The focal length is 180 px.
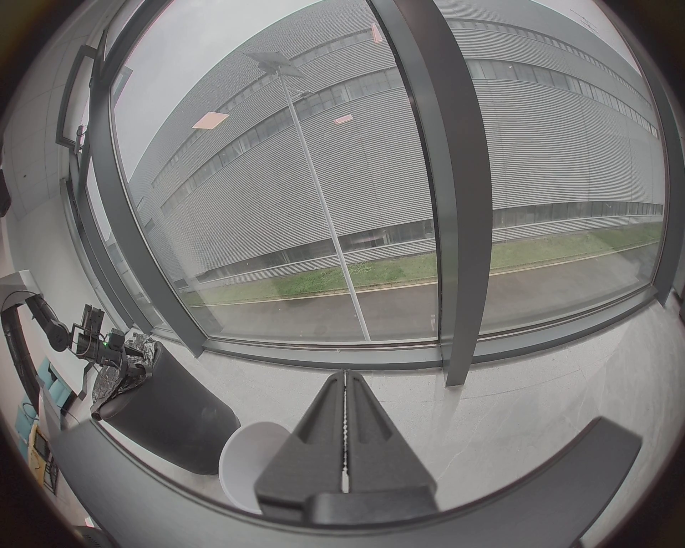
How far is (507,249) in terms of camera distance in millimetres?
420

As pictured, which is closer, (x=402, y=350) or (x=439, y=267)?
(x=439, y=267)

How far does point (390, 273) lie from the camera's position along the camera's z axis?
1.773 feet

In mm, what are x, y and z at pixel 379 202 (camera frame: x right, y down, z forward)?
(97, -182, 441)

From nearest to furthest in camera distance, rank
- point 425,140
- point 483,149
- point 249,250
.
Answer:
point 483,149
point 425,140
point 249,250

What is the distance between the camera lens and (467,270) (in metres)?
0.301

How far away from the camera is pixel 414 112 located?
1.003 ft

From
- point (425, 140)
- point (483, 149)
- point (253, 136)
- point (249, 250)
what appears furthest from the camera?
point (249, 250)

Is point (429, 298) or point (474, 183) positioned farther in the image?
point (429, 298)

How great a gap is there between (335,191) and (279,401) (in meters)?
0.774

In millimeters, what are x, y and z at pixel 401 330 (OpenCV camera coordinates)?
(219, 201, 640)

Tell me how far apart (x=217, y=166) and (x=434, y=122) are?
620mm

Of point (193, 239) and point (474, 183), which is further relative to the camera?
point (193, 239)

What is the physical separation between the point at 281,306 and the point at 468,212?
2.280 ft

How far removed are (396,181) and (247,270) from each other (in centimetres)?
60.7

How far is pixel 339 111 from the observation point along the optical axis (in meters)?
0.346

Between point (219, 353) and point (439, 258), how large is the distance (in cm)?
124.2

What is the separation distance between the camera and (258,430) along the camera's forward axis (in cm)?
36.6

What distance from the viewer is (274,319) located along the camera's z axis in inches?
30.82

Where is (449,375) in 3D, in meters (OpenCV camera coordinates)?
(0.324, 0.300, 0.462)

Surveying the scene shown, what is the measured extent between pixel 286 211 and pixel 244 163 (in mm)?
200

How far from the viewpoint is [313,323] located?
0.732m

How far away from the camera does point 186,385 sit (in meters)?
0.411
